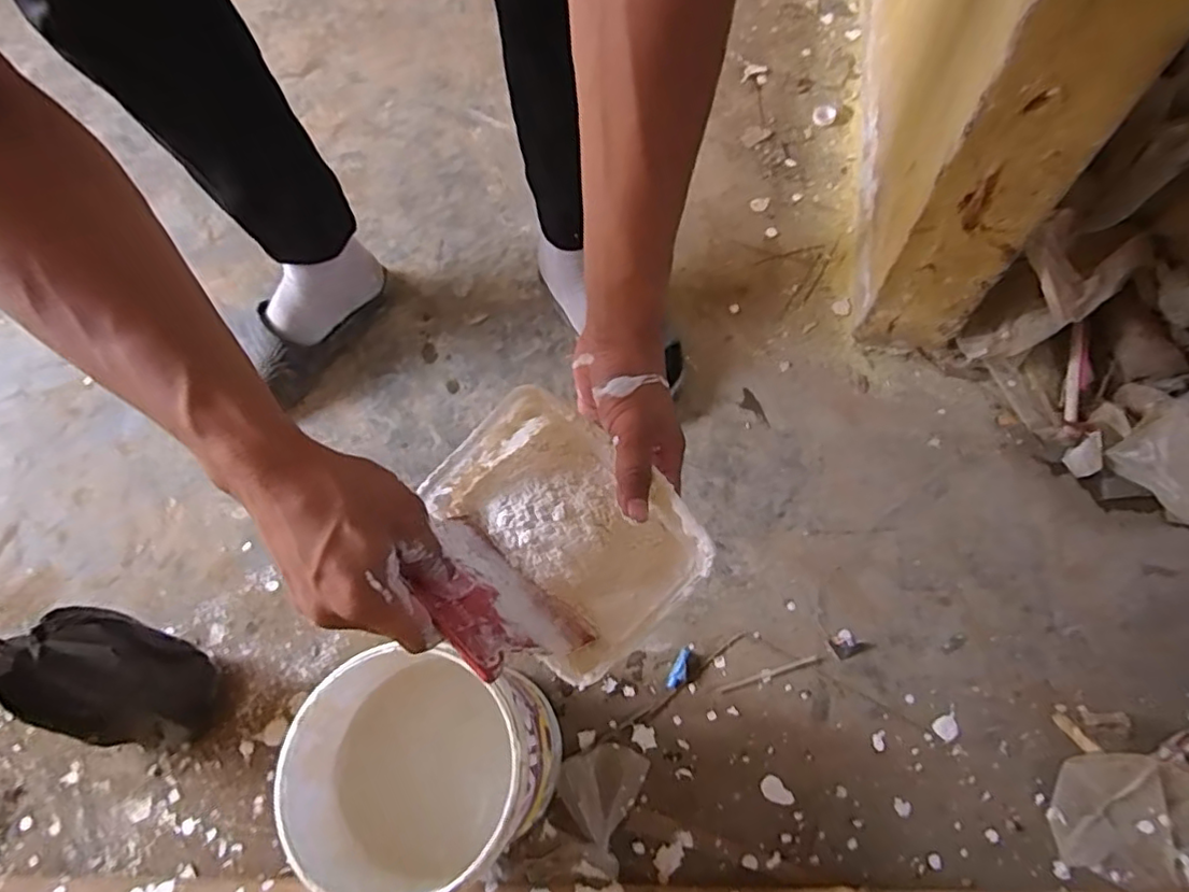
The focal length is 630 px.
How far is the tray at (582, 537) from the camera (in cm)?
41.4
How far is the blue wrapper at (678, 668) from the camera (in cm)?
64.8
